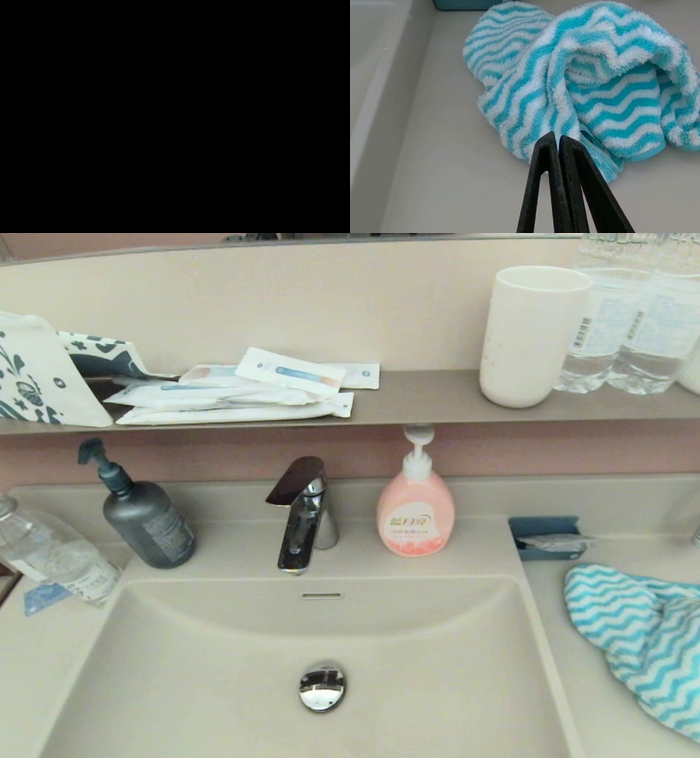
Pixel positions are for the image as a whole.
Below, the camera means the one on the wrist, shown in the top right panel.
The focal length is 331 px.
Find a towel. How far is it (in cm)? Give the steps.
Position in the image: (597, 75)
Opposite edges: (483, 114), (688, 52)
Apparent size = √((688 - 483)² + (114 - 52)²) = 214 px
Real size ≈ 18.3 cm
Distance from the camera = focal length × real size / apparent size = 331 × 18.3 / 214 = 28.3 cm
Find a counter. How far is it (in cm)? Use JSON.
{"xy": [463, 203], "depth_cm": 29.7}
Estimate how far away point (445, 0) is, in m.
0.406
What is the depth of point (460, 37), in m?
0.400
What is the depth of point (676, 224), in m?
0.284
